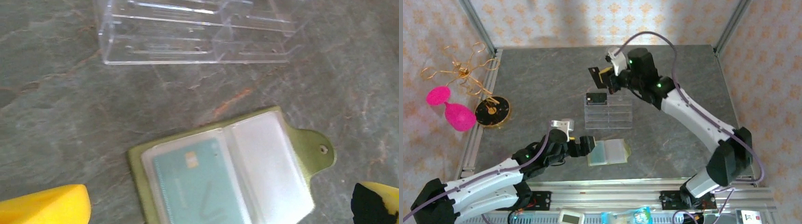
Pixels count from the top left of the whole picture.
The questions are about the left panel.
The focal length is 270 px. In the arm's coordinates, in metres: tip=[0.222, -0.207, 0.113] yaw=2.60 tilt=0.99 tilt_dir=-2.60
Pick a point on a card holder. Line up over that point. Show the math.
Card holder: at (314, 147)
Where the gripper would land: (128, 201)
Error right in the image ≈ 0.177 m
Error up in the image ≈ 0.051 m
Image right, in the arm's axes = (cos(yaw), sin(yaw)) = (cos(2.60), sin(2.60)) = (-0.857, 0.516)
Image up, in the arm's axes = (-sin(yaw), cos(yaw)) = (-0.516, -0.857)
Move = error right · image right + error up · image up = 0.177 · (-0.857, 0.516) + 0.051 · (-0.516, -0.857) = (-0.178, 0.048) m
Target = tip + move = (0.222, -0.207) + (-0.178, 0.048) = (0.044, -0.159) m
Distance to move = √((-0.178)² + 0.048²) = 0.184 m
Already lined up (within 0.02 m)? 0.184 ≥ 0.02, so no
